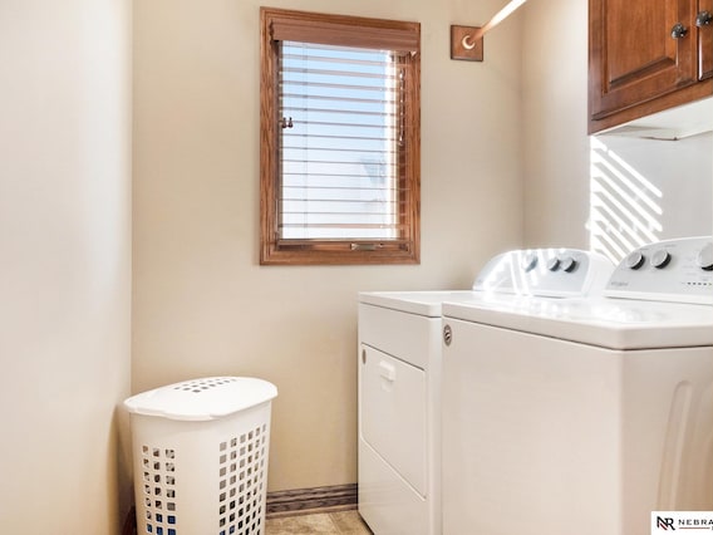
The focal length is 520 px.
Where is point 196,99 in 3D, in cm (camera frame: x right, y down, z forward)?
(-63, -66, 202)

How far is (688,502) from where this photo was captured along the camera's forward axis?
855 millimetres

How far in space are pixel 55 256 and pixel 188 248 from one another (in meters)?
0.99

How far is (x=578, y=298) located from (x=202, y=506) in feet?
4.29

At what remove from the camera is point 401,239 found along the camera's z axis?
2271 mm

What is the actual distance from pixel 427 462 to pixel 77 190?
115 cm

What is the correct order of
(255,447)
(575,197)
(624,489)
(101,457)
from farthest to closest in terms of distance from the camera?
(575,197) → (255,447) → (101,457) → (624,489)

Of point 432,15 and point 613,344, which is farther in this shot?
point 432,15

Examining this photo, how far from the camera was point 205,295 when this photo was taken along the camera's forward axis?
80.2 inches

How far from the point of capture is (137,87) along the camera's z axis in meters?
1.96

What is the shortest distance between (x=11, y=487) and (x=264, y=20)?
1.86 m

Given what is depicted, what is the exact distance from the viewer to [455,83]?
233 cm

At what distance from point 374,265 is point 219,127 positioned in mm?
854

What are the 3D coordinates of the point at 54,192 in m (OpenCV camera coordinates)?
(-0.60, -0.15, 1.02)

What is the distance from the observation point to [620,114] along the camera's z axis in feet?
4.89

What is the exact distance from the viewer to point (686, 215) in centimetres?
163

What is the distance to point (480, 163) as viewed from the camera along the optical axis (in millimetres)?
2369

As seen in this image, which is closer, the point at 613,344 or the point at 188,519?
the point at 613,344

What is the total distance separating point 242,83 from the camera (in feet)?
6.79

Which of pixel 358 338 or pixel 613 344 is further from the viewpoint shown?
pixel 358 338

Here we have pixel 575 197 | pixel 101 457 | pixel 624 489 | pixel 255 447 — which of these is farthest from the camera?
pixel 575 197

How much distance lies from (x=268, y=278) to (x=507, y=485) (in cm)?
129

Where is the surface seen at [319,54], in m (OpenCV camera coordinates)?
(-0.16, -0.89, 2.16)
